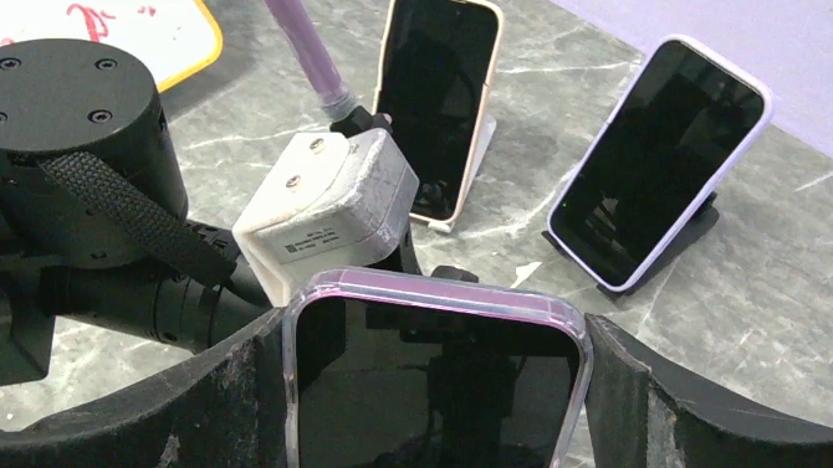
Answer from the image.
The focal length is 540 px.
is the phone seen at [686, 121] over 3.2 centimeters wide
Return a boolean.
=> true
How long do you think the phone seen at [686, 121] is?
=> 14.9 centimeters
